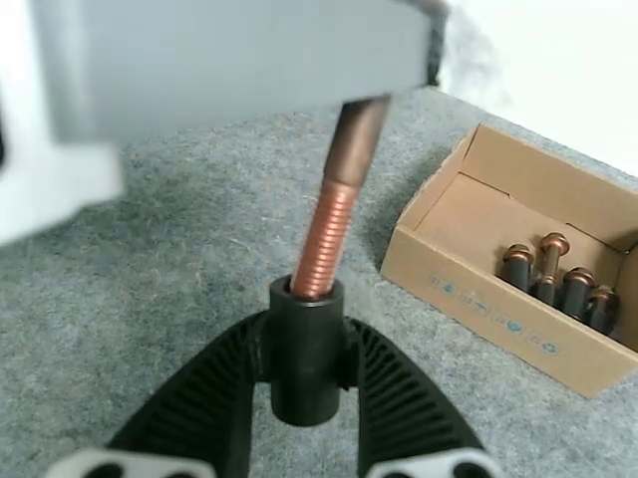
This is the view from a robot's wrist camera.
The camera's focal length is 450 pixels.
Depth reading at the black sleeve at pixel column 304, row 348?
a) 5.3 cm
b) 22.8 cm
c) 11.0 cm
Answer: c) 11.0 cm
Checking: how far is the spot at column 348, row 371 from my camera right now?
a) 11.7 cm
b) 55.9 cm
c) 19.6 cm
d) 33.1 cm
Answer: a) 11.7 cm
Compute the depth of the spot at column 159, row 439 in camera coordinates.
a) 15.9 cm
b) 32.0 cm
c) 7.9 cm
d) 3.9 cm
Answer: c) 7.9 cm
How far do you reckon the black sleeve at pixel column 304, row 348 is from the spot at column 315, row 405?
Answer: 1.8 cm.
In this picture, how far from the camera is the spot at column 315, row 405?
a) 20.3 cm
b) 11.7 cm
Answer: b) 11.7 cm
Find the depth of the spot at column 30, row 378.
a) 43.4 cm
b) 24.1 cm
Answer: b) 24.1 cm
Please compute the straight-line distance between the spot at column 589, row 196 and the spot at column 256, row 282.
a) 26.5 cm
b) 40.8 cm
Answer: a) 26.5 cm
